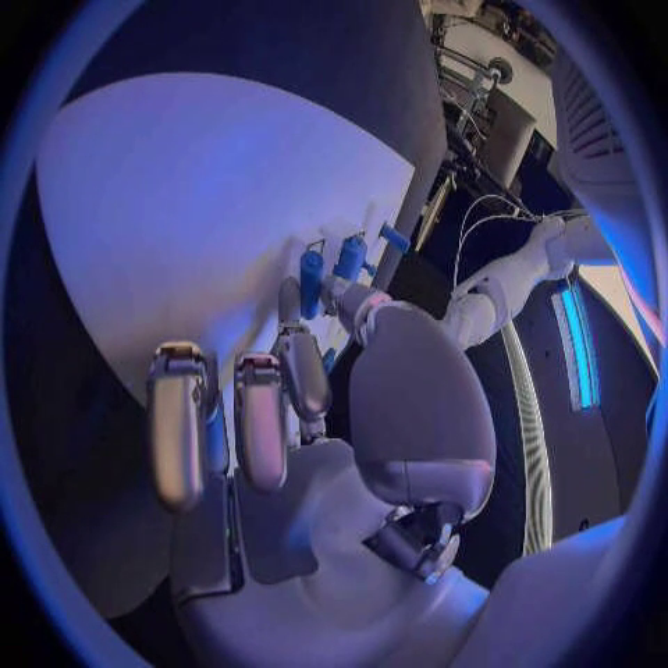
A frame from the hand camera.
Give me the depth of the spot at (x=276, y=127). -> Around 62mm
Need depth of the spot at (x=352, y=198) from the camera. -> Around 145mm
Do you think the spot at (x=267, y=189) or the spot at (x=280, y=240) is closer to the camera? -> The spot at (x=267, y=189)
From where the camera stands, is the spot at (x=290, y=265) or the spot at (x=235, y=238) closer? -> The spot at (x=235, y=238)
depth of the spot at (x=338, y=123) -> Around 87mm
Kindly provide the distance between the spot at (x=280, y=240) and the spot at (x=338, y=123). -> Around 71mm
